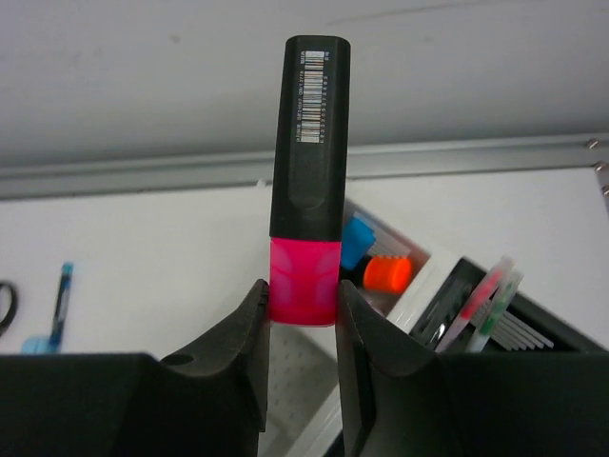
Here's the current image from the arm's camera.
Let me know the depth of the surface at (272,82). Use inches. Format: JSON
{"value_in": 14.6}
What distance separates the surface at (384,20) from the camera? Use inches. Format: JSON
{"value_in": 12.1}
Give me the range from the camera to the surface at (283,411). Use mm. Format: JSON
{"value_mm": 321}
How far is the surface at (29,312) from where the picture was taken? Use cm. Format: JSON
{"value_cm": 38.9}
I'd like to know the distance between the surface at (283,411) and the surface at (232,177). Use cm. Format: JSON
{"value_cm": 25.9}
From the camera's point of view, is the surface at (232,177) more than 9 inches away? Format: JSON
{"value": true}
